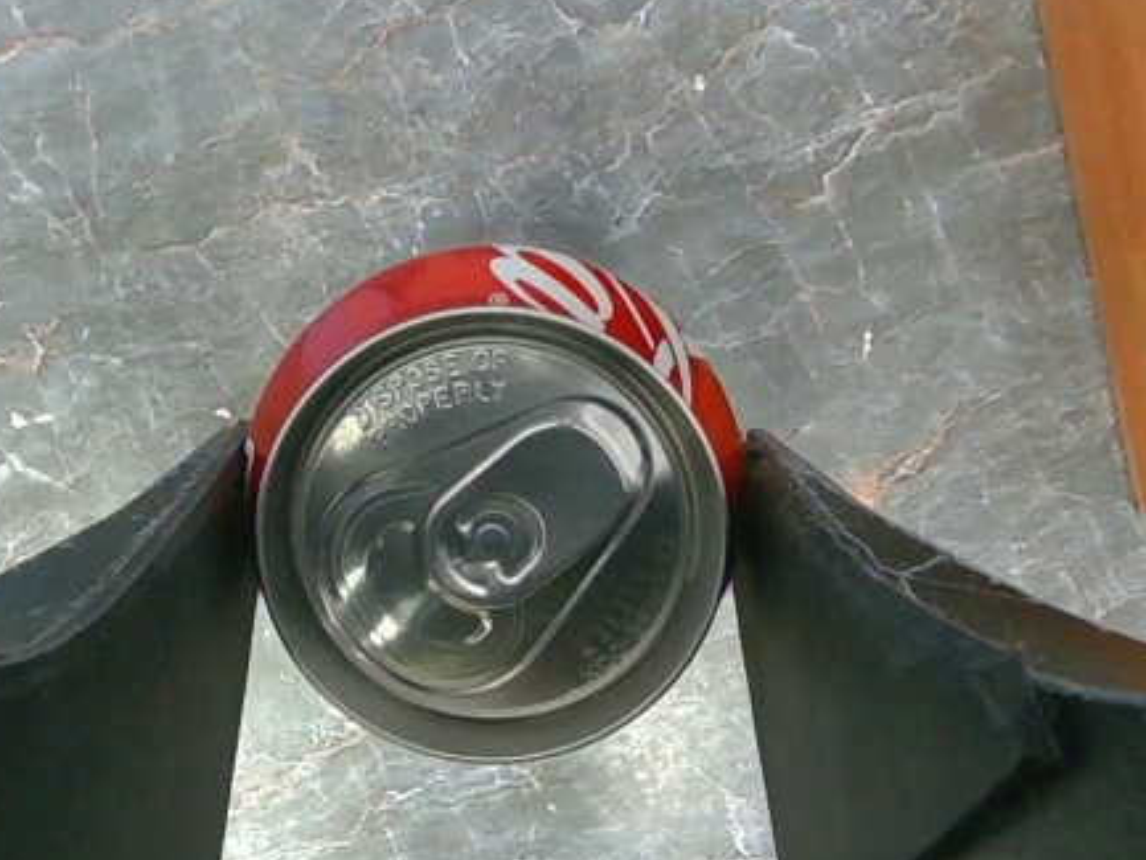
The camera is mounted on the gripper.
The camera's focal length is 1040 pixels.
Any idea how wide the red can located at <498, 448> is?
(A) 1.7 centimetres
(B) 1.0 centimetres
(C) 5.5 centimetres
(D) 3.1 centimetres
(C) 5.5 centimetres
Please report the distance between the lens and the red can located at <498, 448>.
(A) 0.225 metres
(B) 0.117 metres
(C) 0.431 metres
(B) 0.117 metres
